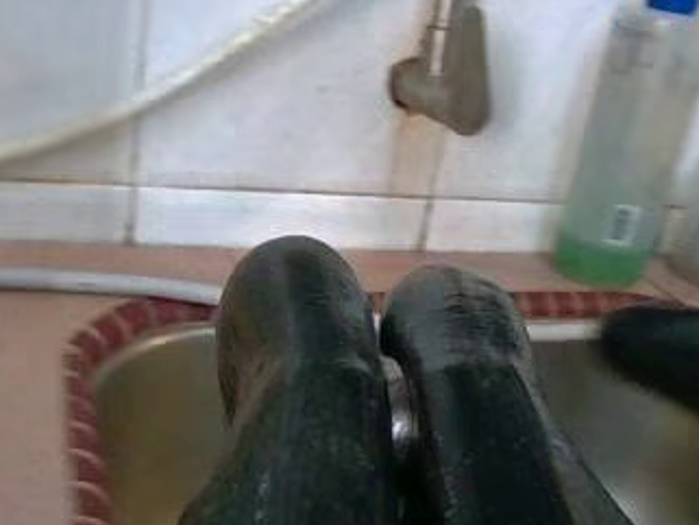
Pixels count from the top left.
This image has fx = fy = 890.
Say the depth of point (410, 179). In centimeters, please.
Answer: 56.5 centimeters.
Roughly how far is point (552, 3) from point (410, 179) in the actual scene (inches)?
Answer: 5.6 inches.
